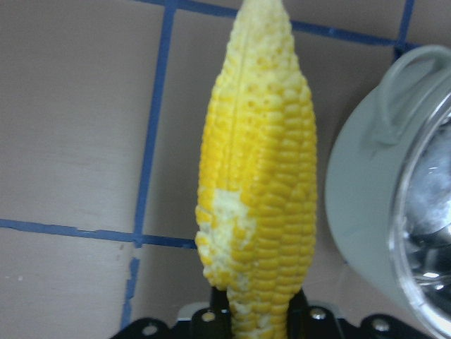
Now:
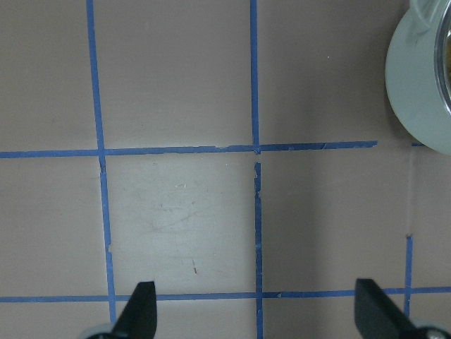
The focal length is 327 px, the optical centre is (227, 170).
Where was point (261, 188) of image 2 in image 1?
[136, 295]
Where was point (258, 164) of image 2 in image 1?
[137, 259]
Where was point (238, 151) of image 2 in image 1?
[110, 239]
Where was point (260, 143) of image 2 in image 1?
[144, 233]
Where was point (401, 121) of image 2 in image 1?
[337, 238]
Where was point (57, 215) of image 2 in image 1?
out of view
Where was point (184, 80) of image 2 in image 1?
[40, 124]
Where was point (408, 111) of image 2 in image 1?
[347, 235]
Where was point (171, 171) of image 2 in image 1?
[2, 255]
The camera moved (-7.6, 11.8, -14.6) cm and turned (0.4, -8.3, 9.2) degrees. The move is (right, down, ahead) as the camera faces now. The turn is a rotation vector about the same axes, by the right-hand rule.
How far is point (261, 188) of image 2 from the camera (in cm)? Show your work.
In image 1: (136, 295)
Lens distortion: small
With the camera's turn undone = (136, 295) rotated by (-0.4, 8.3, -9.2) degrees = (206, 303)
Parallax in y = 303 − 188 = 115 px
Pixels from centre = 303 − 170 = 133 px
Depth = (focal length × move down − pixels from centre × move ahead) / parallax = (327 × 11.8 − 133 × (-14.6)) / 115 = (3858.6 − (-1941.8)) / 115 = 5800.4 / 115 = 50.4 cm
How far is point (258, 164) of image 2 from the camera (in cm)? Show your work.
In image 1: (137, 259)
Lens distortion: small
With the camera's turn undone = (137, 259) rotated by (-0.4, 8.3, -9.2) degrees = (201, 268)
Parallax in y = 268 − 164 = 104 px
Pixels from centre = 268 − 170 = 98 px
Depth = (focal length × move down − pixels from centre × move ahead) / parallax = (327 × 11.8 − 98 × (-14.6)) / 104 = (3858.6 − (-1430.8)) / 104 = 5289.4 / 104 = 50.9 cm
